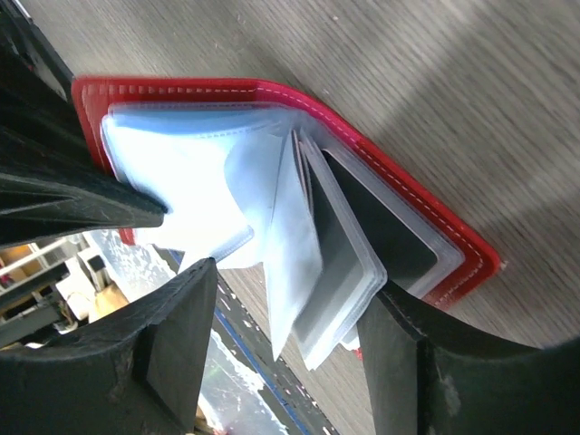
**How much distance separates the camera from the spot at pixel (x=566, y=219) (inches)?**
3.7 in.

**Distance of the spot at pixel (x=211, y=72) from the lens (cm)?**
17.6 cm.

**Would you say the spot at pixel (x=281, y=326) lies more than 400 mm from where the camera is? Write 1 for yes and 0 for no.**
0

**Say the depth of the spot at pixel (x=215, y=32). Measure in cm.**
16.0 cm.

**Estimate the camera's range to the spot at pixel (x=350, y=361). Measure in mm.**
215 mm.

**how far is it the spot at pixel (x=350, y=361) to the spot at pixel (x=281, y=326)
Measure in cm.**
8.1 cm.

